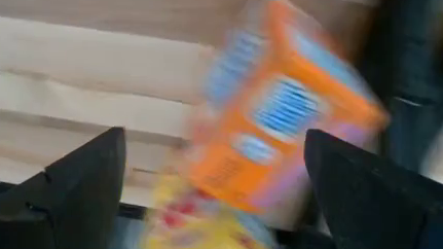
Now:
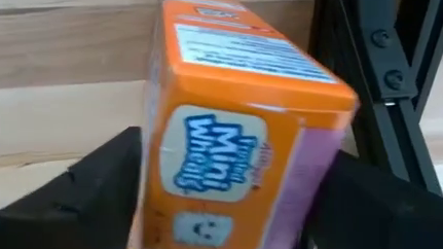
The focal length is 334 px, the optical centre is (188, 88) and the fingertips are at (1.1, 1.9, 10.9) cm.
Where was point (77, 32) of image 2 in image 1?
out of view
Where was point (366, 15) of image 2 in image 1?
[411, 25]
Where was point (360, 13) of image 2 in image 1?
[404, 22]
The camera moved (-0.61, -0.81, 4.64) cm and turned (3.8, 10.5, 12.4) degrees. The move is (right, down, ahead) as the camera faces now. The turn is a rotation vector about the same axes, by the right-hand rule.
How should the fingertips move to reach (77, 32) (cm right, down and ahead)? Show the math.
In image 1: out of view, so can't triangulate
Depth by eye ≈ 18.0 cm
Right of the camera = (x − centre x) × depth ÷ focal length = (77 − 188) × 18.0 ÷ 334 = -6.0 cm
Down from the camera = (y − centre y) × depth ÷ focal length = (32 − 88) × 18.0 ÷ 334 = -3.0 cm
From the fingertips = (right, down, depth) − fingertips = (-6.0, -3.0, 18.0) − (1.1, 1.9, 10.9) = (-7.1, -4.9, 7.1) cm
If I closed now, would that point be between the fingertips? no
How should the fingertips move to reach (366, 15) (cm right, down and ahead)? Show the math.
In image 1: (411, 25)
Lens distortion: small
With the camera's turn undone = (411, 25) rotated by (-3.8, -10.5, -12.4) degrees = (316, 17)
Disparity in x = 316 − 366 = -50 px
Pixels from centre = 316 − 188 = 128 px
Depth = (focal length × move right − pixels from centre × move ahead) ÷ disparity = (334 × (-0.61) − 128 × 4.64) ÷ (-50) = (-203.74 − 593.92) ÷ (-50) = -797.66 ÷ (-50) = 16.0 cm
Right of the camera = (x − centre x) × depth ÷ focal length = (366 − 188) × 16.0 ÷ 334 = 8.5 cm
Down from the camera = (y − centre y) × depth ÷ focal length = (15 − 88) × 16.0 ÷ 334 = -3.5 cm
From the fingertips = (right, down, depth) − fingertips = (8.5, -3.5, 16.0) − (1.1, 1.9, 10.9) = (7.4, -5.4, 5.1) cm
If I closed now, would that point be between the fingertips? no
